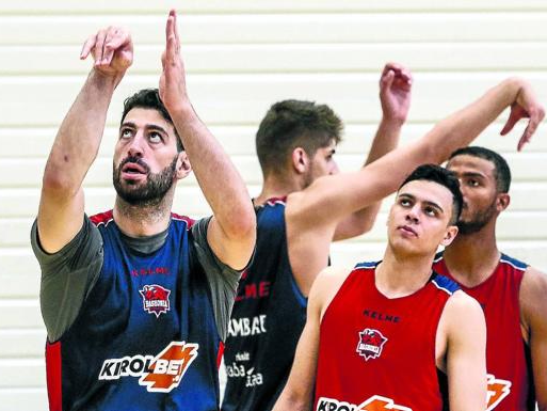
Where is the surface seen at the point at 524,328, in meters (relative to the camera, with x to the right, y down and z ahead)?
(1.12, 0.55, 11.48)

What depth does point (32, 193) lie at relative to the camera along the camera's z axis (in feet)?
47.4

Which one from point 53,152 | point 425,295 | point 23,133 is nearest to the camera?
point 53,152

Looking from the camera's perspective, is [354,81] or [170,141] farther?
[354,81]

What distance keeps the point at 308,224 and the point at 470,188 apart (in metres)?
0.79

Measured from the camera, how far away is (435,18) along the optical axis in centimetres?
1492

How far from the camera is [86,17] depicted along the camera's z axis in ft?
48.1

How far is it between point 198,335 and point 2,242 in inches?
201

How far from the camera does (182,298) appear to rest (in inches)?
374

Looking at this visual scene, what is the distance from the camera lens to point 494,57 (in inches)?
586

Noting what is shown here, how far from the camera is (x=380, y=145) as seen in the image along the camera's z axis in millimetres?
13212

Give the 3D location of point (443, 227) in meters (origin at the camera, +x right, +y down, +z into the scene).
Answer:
(0.71, 0.09, 10.64)

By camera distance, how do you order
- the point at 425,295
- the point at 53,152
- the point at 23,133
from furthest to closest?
the point at 23,133 → the point at 425,295 → the point at 53,152

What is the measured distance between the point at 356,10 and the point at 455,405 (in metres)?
5.54

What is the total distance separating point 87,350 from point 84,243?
40 centimetres

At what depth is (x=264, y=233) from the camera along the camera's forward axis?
1216cm

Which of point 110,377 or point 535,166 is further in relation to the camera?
point 535,166

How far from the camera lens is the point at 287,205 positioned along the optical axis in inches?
481

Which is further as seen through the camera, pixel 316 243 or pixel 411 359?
pixel 316 243

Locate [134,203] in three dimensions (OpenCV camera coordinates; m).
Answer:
(-0.52, -0.01, 9.59)

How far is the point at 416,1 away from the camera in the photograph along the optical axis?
586 inches

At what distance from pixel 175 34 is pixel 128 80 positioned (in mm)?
5708

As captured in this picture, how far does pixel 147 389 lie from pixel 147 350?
0.47 feet
